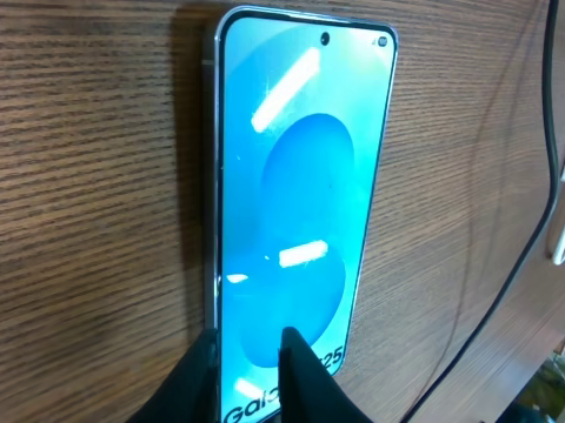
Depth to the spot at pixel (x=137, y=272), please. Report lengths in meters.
0.100 m.

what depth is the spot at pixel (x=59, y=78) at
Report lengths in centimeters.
7.4 cm.

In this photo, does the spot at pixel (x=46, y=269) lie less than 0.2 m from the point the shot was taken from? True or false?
True.

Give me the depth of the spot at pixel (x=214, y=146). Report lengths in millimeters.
92 mm.

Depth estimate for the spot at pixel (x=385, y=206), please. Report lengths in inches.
6.8 in.

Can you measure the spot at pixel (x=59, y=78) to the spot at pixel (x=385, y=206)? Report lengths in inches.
5.3 in.

